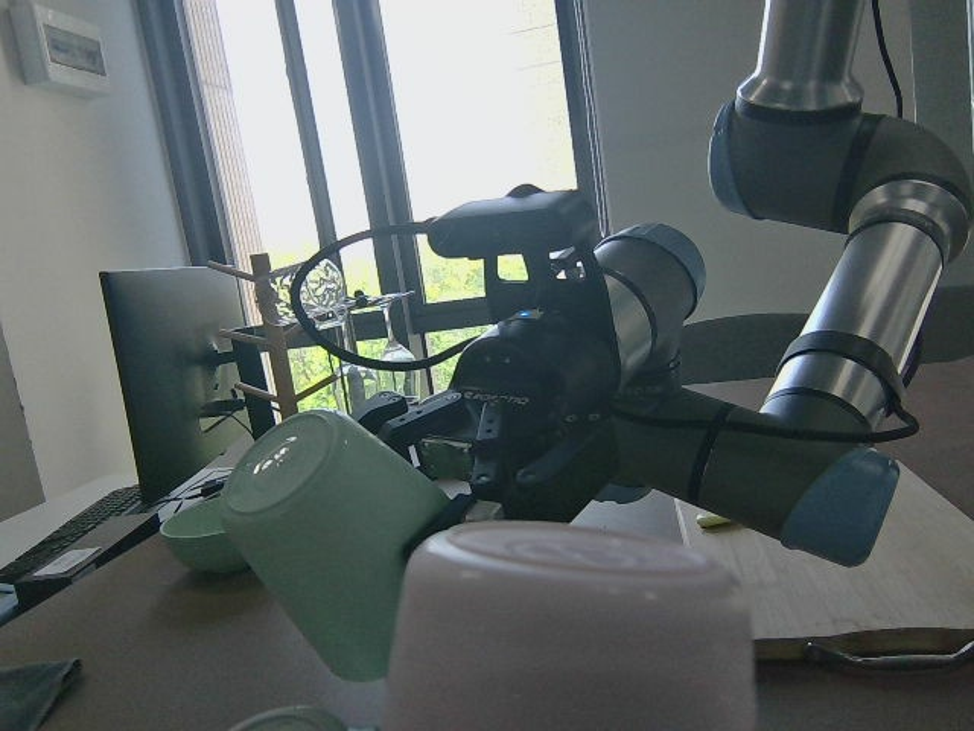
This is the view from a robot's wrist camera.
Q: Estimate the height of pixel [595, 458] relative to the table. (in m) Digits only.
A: 0.201
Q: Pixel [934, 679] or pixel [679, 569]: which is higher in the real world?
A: pixel [679, 569]
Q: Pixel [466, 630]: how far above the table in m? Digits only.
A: 0.237
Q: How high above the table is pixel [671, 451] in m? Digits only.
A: 0.168
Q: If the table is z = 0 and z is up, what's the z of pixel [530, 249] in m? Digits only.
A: 0.294
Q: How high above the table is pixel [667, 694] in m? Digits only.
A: 0.226
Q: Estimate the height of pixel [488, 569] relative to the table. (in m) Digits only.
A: 0.244
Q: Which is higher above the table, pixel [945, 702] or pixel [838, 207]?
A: pixel [838, 207]
